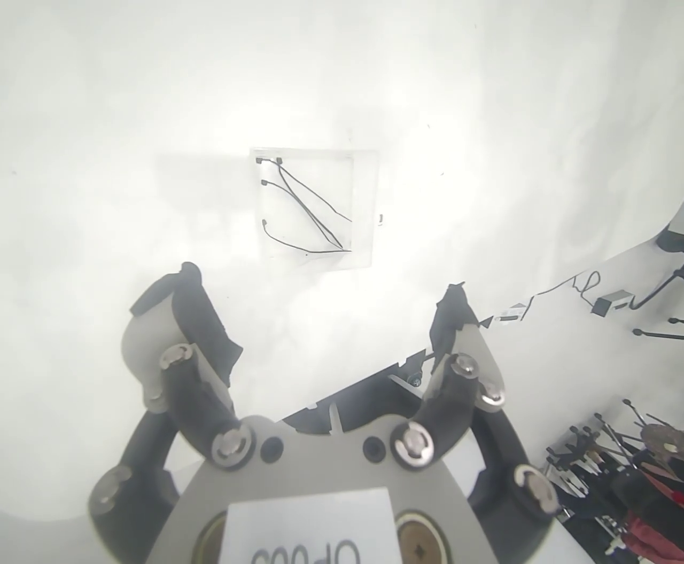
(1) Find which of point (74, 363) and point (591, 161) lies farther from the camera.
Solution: point (591, 161)
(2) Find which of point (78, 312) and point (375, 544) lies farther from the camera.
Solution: point (78, 312)
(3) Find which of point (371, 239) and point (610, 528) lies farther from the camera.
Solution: point (610, 528)
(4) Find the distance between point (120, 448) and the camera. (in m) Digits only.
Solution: 0.259
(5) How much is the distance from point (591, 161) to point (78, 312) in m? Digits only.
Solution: 0.575
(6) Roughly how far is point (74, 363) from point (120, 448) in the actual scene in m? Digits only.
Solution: 0.118
